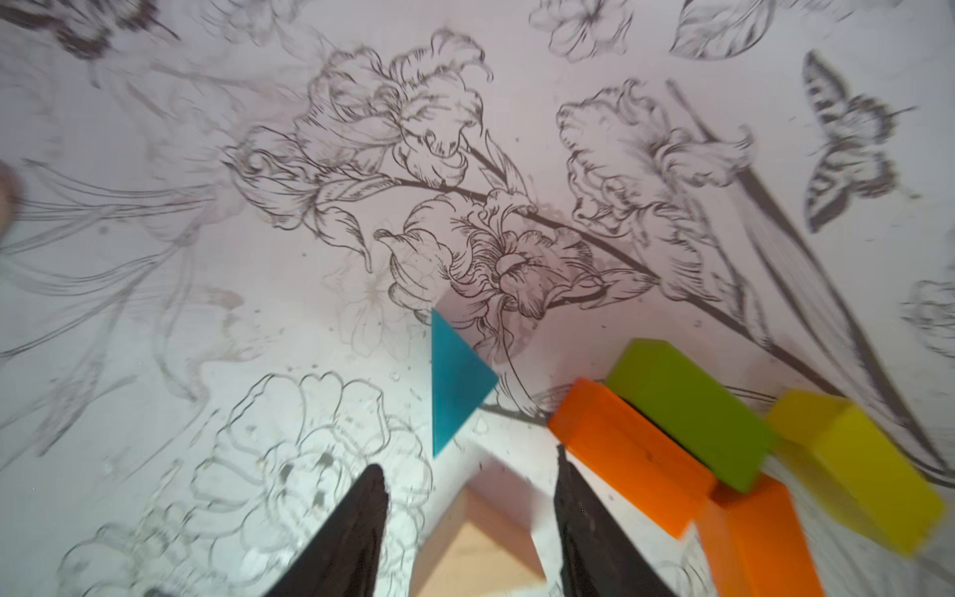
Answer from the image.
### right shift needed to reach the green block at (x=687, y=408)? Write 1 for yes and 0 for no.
1

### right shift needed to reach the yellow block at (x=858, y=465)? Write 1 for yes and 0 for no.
1

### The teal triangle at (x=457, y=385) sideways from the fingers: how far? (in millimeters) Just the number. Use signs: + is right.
-5

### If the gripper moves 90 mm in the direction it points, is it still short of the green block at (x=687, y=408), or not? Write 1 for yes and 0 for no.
0

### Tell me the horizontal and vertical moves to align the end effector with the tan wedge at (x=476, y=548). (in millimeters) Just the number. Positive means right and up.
[2, -61]

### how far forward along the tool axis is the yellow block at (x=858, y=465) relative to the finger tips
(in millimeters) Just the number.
42

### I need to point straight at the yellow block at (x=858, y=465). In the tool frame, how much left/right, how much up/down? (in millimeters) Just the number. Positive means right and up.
[175, -45]

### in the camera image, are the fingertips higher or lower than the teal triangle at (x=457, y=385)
lower

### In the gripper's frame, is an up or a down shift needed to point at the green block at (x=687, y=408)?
down

